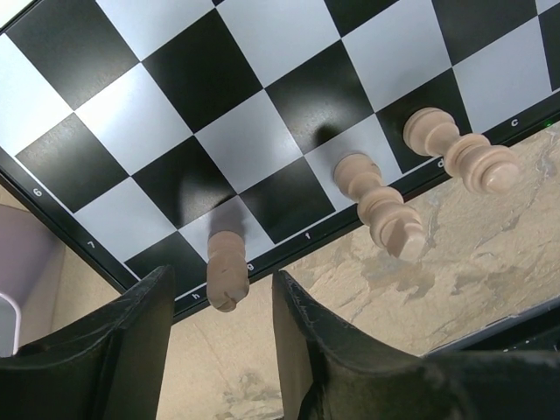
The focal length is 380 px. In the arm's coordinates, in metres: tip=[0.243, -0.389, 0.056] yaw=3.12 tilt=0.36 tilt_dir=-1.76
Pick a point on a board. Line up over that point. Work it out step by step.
Board: pixel (166, 115)
Where the gripper would land: (223, 274)
Gap right in the picture ≈ -0.020 m
Gap up in the picture ≈ 0.056 m
Picture right, in the arm's axes = (cos(yaw), sin(yaw)) = (cos(3.12), sin(3.12)) = (-1.000, 0.022)
Picture up, in the arm's axes = (-sin(yaw), cos(yaw)) = (-0.022, -1.000)
Move = gap right · picture right + gap up · picture up = -0.020 · (-1.000, 0.022) + 0.056 · (-0.022, -1.000) = (0.019, -0.056) m
Target = tip + move = (0.243, -0.389) + (0.019, -0.056) = (0.262, -0.445) m
Distance to move = √(0.019² + (-0.056)²) = 0.059 m
Lined up before the move (within 0.02 m)? 0.059 ≥ 0.02, so no
